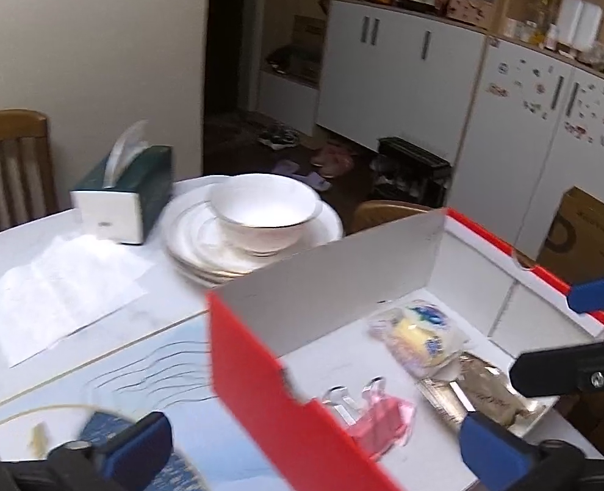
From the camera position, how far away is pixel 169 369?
38.8 centimetres

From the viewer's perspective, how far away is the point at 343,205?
2.29 m

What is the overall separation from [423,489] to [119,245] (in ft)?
1.42

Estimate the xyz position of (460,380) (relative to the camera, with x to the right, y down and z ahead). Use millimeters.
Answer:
(133, 111, 356)

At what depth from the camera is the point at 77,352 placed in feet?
1.28

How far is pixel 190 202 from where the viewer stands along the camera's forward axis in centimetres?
53.7

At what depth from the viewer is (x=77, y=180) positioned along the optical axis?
3.997 feet

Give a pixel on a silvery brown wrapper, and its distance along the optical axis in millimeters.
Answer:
[481,395], 346 millimeters

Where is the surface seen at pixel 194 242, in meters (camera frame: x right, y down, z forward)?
(-0.116, -0.005, 0.488)

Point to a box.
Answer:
(261, 365)

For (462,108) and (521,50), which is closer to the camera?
(521,50)

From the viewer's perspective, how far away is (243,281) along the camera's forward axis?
334 millimetres

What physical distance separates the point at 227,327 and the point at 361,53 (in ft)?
7.71

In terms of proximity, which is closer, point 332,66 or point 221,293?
point 221,293

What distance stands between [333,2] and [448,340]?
249.3 cm

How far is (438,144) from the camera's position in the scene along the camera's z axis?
2.14 meters

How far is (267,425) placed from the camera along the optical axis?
302 mm

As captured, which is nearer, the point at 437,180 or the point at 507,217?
the point at 507,217

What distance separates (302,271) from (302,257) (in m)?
0.01
